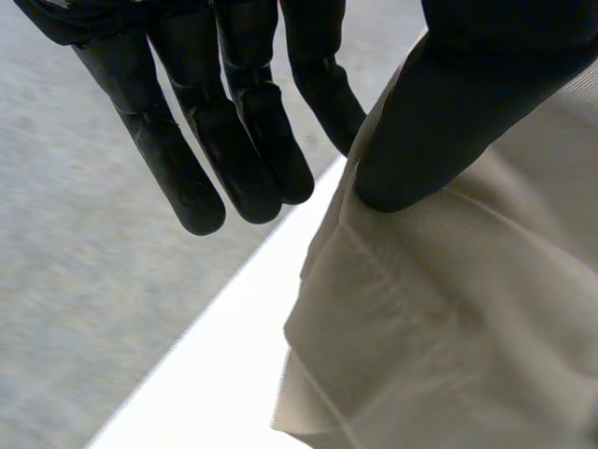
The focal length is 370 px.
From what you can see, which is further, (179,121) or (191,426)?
(179,121)

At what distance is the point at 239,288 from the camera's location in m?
0.654

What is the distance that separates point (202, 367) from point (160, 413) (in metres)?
0.088

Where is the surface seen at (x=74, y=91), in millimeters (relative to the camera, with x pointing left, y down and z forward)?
(344, -208, 555)

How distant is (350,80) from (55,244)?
641 mm

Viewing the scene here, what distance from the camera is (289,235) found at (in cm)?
67.4

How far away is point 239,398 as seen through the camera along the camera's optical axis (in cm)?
44.8

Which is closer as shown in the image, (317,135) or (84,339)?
(84,339)

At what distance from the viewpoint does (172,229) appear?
641mm

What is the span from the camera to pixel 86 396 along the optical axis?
59.6cm

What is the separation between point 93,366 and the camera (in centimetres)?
59.7

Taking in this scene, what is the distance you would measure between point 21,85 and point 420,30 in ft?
2.705

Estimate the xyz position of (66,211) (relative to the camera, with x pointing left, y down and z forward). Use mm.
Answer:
(360, -24, 563)

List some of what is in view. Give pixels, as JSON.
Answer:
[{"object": "tan cloth", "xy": [467, 327]}]

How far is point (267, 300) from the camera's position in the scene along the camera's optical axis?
0.562 meters

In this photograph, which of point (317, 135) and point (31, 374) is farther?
point (317, 135)

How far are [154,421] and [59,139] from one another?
0.443 metres

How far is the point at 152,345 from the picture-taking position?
0.641m
